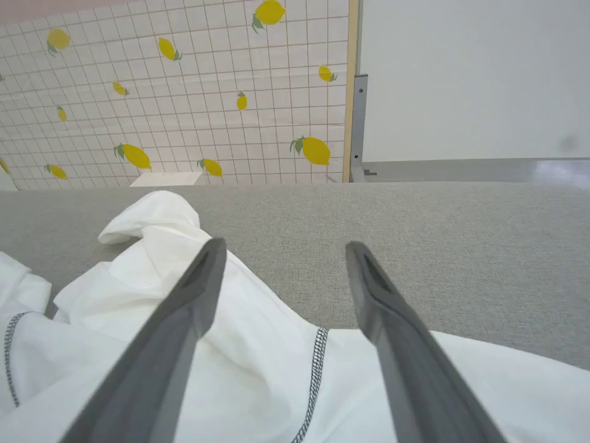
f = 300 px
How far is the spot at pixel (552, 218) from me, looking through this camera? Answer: about 0.339 m
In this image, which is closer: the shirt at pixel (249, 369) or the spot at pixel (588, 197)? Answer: the shirt at pixel (249, 369)
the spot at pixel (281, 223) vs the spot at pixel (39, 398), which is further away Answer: the spot at pixel (281, 223)
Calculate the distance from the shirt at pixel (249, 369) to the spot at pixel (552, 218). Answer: about 0.356 m
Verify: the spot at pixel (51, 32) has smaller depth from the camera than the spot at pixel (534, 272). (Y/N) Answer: N
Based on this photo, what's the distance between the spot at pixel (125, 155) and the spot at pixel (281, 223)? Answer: about 0.857 m
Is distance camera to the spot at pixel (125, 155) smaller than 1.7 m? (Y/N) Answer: Y
